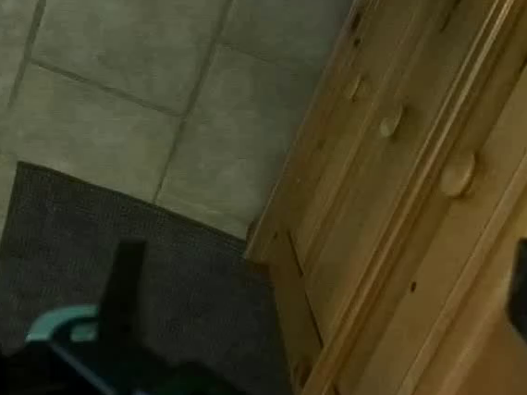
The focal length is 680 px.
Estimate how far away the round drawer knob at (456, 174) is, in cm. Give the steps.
Physical size ≈ 4.0 cm
Opposite edges: (448, 197), (466, 152)
Size in pixels = √((466 − 448)² + (197 − 152)²) = 48 px
Distance = focal length × physical size ÷ size in pixels = 680 × 4.0 ÷ 48 = 56.7 cm
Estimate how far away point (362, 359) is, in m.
0.655
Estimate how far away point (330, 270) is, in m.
0.833
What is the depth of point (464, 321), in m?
0.491
